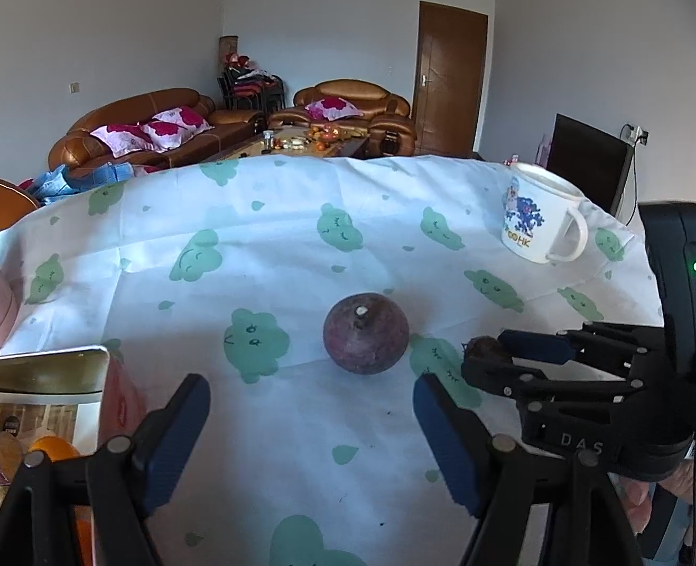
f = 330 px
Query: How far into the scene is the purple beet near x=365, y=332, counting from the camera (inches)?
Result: About 6.9 in.
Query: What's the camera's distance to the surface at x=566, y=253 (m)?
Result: About 0.317 m.
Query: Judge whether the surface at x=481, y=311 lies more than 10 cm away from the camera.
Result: Yep.
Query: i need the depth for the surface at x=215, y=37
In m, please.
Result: About 3.103 m.
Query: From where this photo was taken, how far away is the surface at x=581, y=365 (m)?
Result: About 0.214 m.
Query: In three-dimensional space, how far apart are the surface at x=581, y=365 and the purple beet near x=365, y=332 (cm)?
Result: About 19.7 cm.
